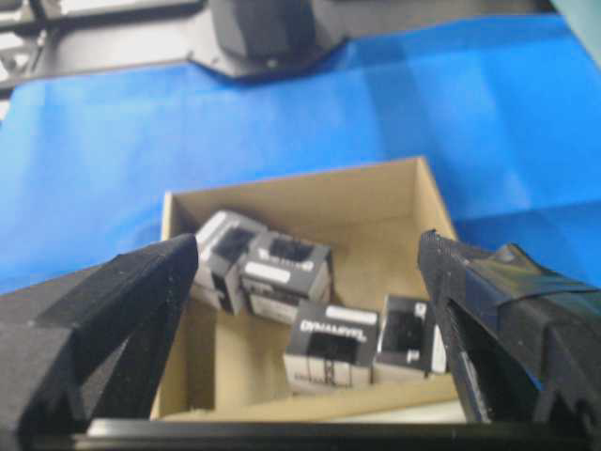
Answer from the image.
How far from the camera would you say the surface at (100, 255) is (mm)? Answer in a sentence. The surface at (100, 255) sits about 559 mm away.
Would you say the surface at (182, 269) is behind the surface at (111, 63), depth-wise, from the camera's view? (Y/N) N
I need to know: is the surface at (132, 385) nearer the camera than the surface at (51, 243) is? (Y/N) Y
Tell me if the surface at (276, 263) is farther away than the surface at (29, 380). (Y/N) Y
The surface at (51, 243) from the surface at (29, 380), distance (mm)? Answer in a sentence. That's roughly 534 mm.
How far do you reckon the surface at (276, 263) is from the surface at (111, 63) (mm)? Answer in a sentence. They're about 465 mm apart.
